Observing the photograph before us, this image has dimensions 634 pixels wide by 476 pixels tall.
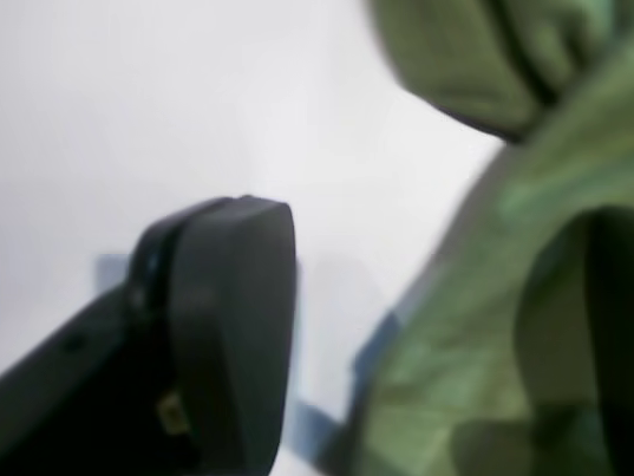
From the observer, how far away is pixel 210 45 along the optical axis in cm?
14.0

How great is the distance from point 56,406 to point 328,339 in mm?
75

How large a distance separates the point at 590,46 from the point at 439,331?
6.2 centimetres

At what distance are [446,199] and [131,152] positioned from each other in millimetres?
65

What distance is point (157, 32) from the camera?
140mm

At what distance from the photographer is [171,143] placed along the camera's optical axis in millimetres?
141

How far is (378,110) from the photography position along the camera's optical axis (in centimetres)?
14.0

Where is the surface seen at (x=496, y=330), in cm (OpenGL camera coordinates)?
(3.3, -1.7, -11.3)

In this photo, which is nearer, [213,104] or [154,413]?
[154,413]

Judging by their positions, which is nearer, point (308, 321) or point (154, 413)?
point (154, 413)

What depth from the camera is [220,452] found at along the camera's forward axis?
0.09m

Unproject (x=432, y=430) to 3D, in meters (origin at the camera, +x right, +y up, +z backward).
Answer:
(0.021, -0.035, -0.115)

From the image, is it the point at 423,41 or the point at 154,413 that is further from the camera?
the point at 423,41

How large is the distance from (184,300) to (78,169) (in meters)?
0.07

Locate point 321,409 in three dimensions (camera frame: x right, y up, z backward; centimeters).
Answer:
(0.1, -3.7, -14.0)

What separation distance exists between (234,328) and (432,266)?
6.4cm

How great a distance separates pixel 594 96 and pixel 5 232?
11.7cm

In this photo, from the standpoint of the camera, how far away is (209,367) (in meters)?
0.08

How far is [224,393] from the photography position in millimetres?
86

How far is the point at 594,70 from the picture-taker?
115 mm

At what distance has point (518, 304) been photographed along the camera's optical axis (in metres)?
0.11
